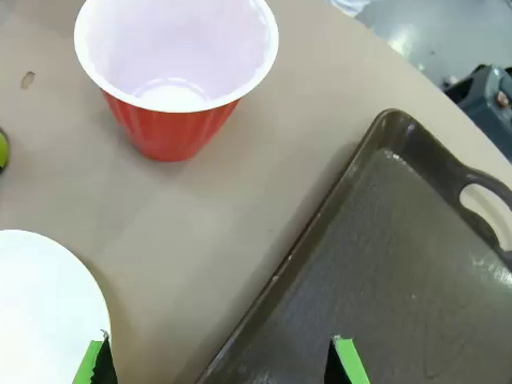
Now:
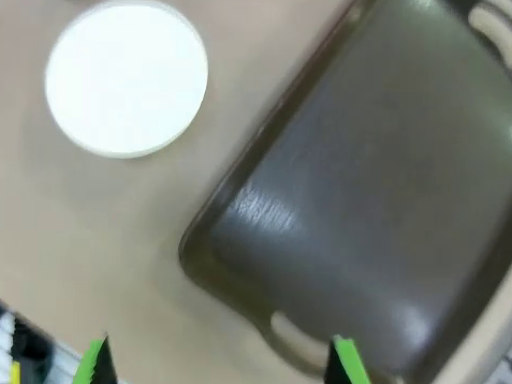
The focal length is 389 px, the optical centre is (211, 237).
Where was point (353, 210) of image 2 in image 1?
out of view
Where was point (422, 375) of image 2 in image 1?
out of view
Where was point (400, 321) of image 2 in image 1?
out of view
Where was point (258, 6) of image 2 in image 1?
[193, 218]
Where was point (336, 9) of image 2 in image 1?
[295, 215]
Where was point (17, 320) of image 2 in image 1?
out of view
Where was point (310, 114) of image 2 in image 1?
[255, 363]
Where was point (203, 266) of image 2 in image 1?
out of view
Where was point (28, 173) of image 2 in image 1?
out of view
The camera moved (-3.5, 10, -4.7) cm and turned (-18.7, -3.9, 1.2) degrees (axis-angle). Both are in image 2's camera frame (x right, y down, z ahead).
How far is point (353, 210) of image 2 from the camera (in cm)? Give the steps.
In image 1: out of view, so can't triangulate
Depth by eye ≈ 31.7 cm
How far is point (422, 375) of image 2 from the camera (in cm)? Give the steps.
In image 1: out of view, so can't triangulate
Depth by eye ≈ 33.7 cm
